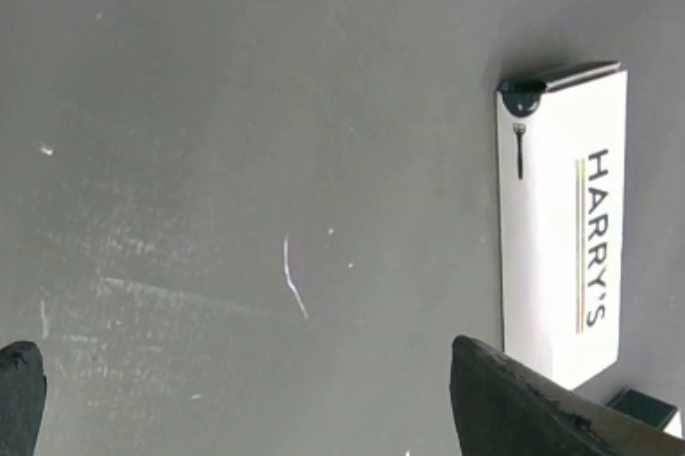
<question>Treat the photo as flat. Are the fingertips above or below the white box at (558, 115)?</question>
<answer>Below</answer>
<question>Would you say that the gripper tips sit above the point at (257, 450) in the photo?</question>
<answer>Yes</answer>
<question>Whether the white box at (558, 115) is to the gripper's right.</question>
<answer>Yes</answer>
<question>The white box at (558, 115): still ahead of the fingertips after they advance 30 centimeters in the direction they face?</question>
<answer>No</answer>
